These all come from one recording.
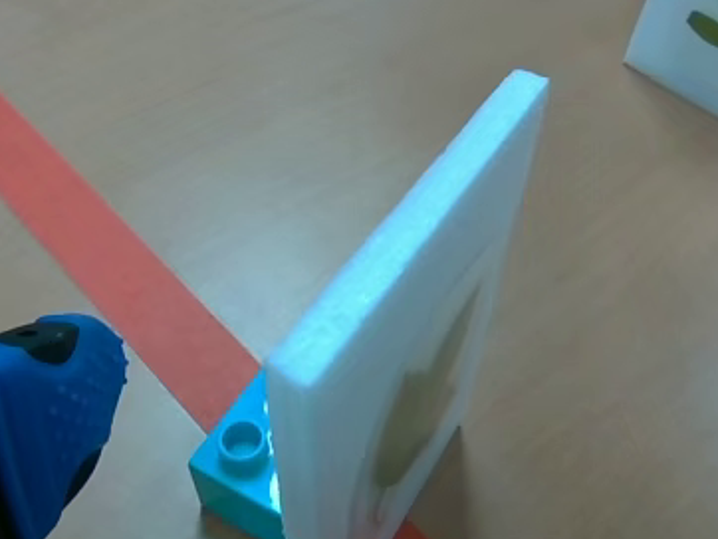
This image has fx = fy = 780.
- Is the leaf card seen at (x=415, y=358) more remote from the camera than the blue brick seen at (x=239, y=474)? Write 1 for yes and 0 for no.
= 0
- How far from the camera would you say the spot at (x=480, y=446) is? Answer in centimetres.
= 16.9
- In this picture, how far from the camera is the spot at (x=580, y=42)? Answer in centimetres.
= 26.4
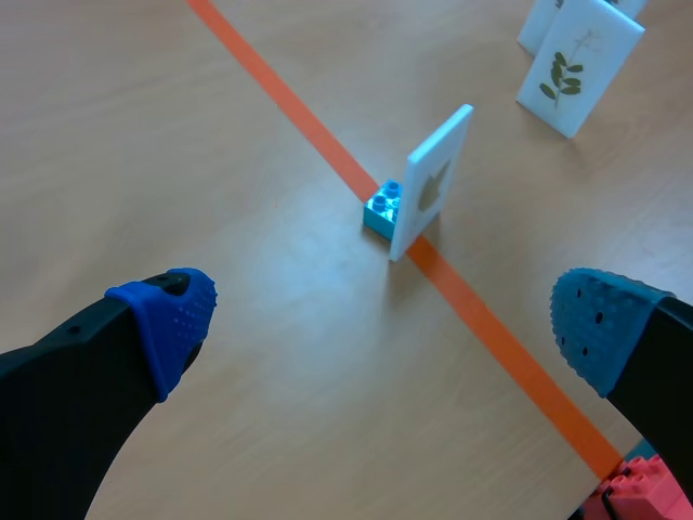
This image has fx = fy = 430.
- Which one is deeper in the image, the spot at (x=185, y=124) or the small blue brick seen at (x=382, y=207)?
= spot at (x=185, y=124)
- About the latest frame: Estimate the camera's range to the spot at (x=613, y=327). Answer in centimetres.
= 8.7
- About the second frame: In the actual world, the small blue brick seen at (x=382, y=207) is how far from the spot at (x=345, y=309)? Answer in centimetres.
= 7.3
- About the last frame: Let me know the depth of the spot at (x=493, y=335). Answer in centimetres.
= 27.3
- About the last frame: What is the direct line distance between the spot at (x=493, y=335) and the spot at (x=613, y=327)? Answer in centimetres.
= 19.2
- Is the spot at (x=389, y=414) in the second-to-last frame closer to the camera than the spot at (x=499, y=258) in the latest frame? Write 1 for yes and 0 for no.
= 1
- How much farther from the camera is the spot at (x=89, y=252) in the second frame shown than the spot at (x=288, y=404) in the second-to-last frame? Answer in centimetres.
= 20.1
